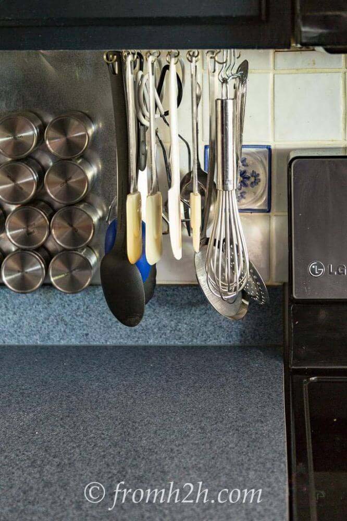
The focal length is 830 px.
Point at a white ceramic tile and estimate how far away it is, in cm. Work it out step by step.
Position in the image: (308, 107)
Edge pixels: (274, 121), (341, 92)
Size in the image = √((341 - 274)² + (121 - 92)²) = 73 px
True size ≈ 10.4 cm
Depth = focal length × true size / size in the image = 830 × 10.4 / 73 = 118.2 cm
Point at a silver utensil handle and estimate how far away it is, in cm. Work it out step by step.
Position in the image: (131, 121)
Edge pixels: (129, 52), (133, 191)
Size in the image = √((133 - 129)² + (191 - 52)²) = 139 px
True size ≈ 18.1 cm
Depth = focal length × true size / size in the image = 830 × 18.1 / 139 = 108.1 cm
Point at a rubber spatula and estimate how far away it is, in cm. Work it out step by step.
Position in the image: (133, 170)
Edge pixels: (129, 51), (134, 262)
Size in the image = √((134 - 129)² + (262 - 51)²) = 211 px
True size ≈ 27.7 cm
Depth = focal length × true size / size in the image = 830 × 27.7 / 211 = 109.0 cm
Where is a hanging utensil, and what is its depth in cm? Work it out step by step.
Position in the image: (116, 258)
Edge pixels: (116, 52), (127, 325)
Size in the image = √((127 - 116)² + (325 - 52)²) = 273 px
True size ≈ 37.5 cm
Depth = focal length × true size / size in the image = 830 × 37.5 / 273 = 114.0 cm
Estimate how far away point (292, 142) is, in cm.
119.8
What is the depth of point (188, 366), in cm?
118.4
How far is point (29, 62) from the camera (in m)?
1.195
